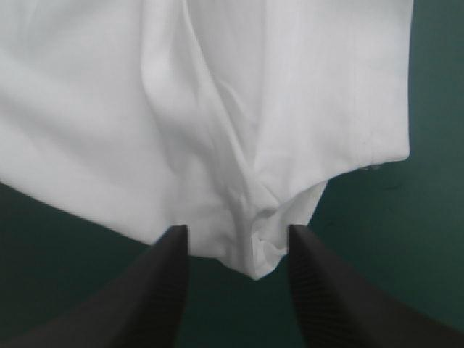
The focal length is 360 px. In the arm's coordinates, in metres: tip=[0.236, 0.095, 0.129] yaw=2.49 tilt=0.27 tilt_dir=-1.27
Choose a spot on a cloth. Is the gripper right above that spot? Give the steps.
Cloth: at (208, 115)
Where the gripper would land: (255, 208)
Error right in the picture ≈ -0.025 m
Error up in the picture ≈ 0.041 m
Picture right, in the arm's axes = (cos(yaw), sin(yaw)) = (cos(2.49), sin(2.49)) = (-0.795, 0.606)
Picture up, in the arm's axes = (-sin(yaw), cos(yaw)) = (-0.606, -0.795)
Move = error right * picture right + error up * picture up = -0.025 * (-0.795, 0.606) + 0.041 * (-0.606, -0.795) = (-0.005, -0.048) m
Target = tip + move = (0.236, 0.095) + (-0.005, -0.048) = (0.231, 0.047) m
Distance to move = sqrt((-0.005)^2 + (-0.048)^2) = 0.048 m
Lined up (within 0.02 m)? 0.048 >= 0.02, so no
